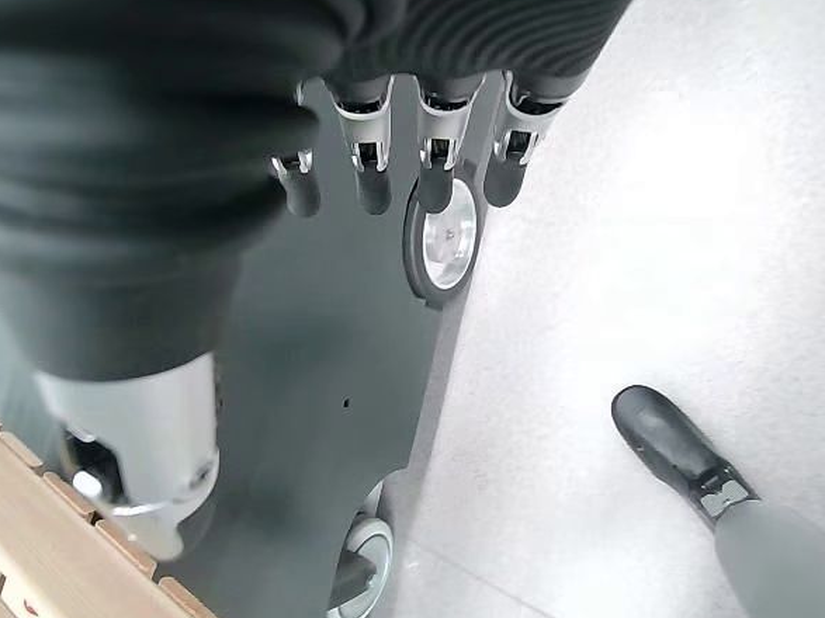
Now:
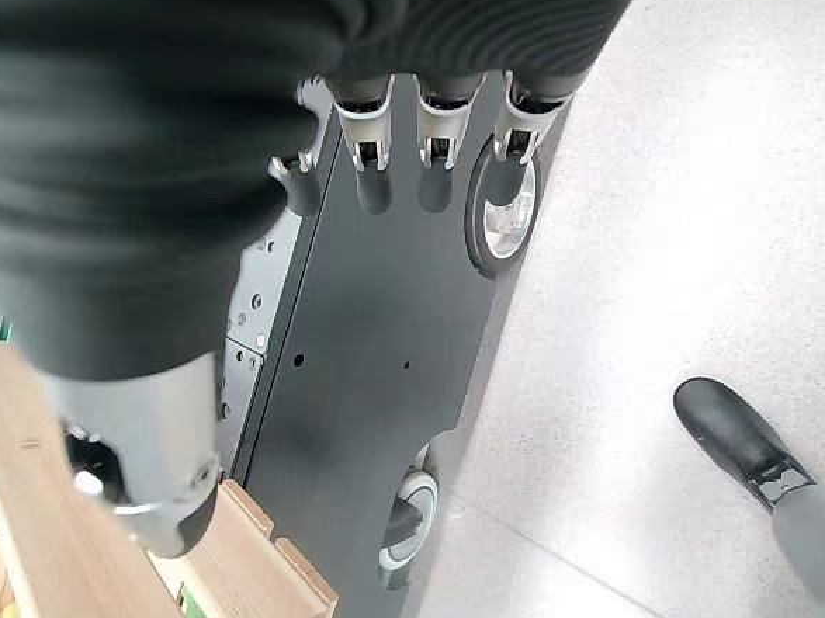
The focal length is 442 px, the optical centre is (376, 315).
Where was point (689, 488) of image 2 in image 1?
[642, 515]
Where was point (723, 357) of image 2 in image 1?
[661, 376]
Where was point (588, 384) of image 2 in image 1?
[536, 412]
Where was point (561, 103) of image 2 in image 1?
on the gripper
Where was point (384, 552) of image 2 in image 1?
[333, 612]
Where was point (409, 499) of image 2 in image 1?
[360, 550]
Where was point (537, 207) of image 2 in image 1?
[479, 237]
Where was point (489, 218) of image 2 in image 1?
[429, 249]
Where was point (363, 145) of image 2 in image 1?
on the gripper
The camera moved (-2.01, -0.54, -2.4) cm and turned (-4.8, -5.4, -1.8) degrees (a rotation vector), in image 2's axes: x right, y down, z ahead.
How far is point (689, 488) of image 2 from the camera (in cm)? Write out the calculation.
In image 1: (642, 515)
Lens distortion: small
Corrected for the turn = (642, 515) rotated by (4.8, 5.4, 1.8) degrees = (685, 492)
Shift in x = 685 - 689 = -4 px, too small to triangulate
Depth by eye ≈ 51.0 cm
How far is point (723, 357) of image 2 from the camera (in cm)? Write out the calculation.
In image 1: (661, 376)
Lens distortion: small
Corrected for the turn = (661, 376) rotated by (4.8, 5.4, 1.8) degrees = (719, 352)
Shift in y = 352 - 357 = -5 px, too small to triangulate
Depth by eye ≈ 50.1 cm
